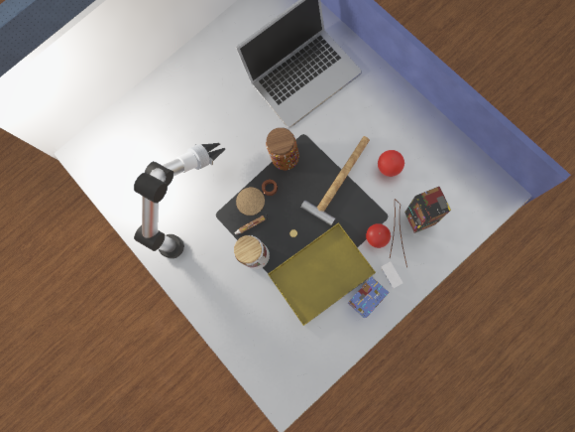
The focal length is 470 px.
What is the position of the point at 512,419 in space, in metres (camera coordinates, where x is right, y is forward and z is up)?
(0.968, 2.003, -0.876)

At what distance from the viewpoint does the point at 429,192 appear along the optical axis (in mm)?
1237

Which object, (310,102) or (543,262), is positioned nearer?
(310,102)

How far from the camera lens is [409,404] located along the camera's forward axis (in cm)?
205.8

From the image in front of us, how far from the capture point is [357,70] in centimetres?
153.8

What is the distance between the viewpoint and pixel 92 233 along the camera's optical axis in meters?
2.379

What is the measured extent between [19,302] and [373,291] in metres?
1.906

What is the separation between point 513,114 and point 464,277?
0.845 m

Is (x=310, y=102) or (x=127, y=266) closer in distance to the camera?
(x=310, y=102)

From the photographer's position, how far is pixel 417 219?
131.2 centimetres

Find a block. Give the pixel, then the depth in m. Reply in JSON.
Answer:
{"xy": [392, 275], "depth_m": 1.381}

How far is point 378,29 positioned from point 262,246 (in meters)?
0.755

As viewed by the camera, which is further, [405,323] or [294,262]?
[405,323]

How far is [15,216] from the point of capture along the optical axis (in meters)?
2.442

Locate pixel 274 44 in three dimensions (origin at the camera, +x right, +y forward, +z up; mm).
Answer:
(-42, 1478, 538)

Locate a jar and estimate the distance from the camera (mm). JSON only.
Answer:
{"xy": [283, 148], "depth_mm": 1360}

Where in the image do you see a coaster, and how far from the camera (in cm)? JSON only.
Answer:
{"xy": [250, 201], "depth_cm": 148.7}

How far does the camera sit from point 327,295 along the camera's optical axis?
140.1 centimetres

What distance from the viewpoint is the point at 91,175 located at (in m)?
1.568

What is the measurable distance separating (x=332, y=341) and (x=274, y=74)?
2.865 ft
